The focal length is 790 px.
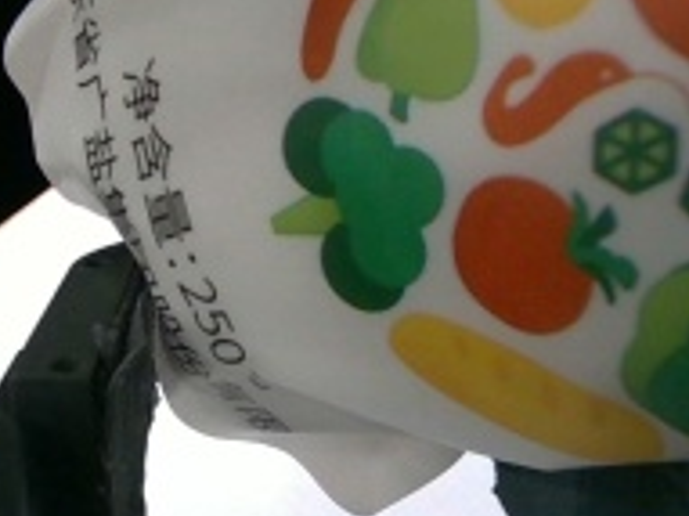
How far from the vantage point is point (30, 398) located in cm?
7.3

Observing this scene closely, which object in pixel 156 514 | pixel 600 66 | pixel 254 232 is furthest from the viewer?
pixel 156 514

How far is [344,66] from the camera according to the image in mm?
65

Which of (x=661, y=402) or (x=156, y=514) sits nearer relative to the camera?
(x=661, y=402)

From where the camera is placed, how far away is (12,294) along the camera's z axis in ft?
1.22

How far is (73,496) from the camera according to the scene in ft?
0.24

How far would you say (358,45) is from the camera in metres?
0.06

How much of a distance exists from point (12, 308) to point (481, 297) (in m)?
0.34

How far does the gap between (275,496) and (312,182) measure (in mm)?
173

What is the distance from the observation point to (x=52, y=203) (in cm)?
45.2

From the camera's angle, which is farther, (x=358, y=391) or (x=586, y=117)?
(x=358, y=391)

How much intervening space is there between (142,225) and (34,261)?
0.34m

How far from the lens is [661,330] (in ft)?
0.20

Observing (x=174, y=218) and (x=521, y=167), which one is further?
(x=174, y=218)

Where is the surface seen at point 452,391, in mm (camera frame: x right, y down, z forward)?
(9, 12, 73)

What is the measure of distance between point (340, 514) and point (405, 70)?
173mm

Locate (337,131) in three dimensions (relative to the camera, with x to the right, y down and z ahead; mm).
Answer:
(-1, -11, 68)

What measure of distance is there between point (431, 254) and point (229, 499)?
0.594 feet

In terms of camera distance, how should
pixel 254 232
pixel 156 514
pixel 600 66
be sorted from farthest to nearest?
pixel 156 514
pixel 254 232
pixel 600 66

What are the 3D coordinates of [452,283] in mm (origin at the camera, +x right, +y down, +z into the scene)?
(9, 2, 67)

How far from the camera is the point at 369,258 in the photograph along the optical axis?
0.07 m

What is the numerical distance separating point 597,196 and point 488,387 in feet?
0.07

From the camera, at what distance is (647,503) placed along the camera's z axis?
76mm
